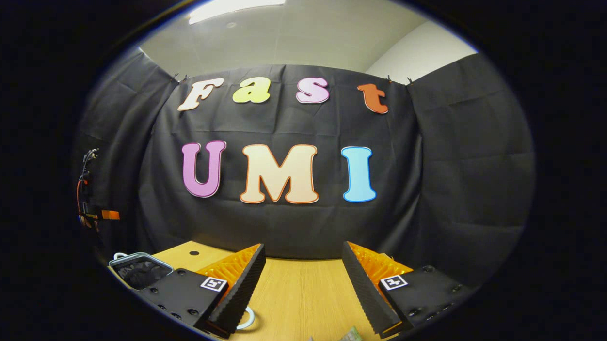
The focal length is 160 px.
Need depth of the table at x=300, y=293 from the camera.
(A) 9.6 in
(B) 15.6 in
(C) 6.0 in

(B)

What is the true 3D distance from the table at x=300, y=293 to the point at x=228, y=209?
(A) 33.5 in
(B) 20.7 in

(B)

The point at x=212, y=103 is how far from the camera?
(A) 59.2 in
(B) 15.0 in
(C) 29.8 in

(C)

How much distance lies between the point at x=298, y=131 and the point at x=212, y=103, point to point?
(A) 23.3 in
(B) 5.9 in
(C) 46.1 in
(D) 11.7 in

(A)

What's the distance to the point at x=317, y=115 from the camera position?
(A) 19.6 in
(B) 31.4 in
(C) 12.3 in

(B)

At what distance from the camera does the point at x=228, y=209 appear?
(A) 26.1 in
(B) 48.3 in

(A)

